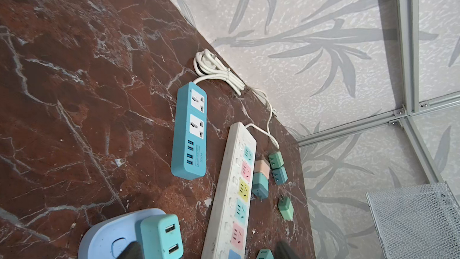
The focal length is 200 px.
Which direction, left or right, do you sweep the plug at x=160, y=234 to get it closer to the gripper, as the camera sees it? right
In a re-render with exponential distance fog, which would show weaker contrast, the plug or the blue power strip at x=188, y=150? the blue power strip
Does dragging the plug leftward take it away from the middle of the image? yes
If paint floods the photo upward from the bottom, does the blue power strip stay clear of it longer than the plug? yes
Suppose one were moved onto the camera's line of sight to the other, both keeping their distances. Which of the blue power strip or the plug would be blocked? the blue power strip
